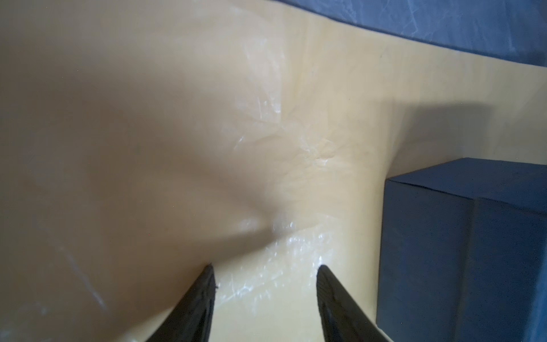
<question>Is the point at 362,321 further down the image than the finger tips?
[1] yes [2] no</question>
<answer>1</answer>
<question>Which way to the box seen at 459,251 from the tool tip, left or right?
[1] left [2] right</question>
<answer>2</answer>
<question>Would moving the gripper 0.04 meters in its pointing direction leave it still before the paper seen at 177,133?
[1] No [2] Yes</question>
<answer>1</answer>
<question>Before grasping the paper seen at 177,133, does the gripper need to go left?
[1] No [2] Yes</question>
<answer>2</answer>
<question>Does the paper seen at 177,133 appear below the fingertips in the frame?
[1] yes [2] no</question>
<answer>2</answer>
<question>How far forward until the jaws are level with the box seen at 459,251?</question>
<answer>0.014 meters.</answer>
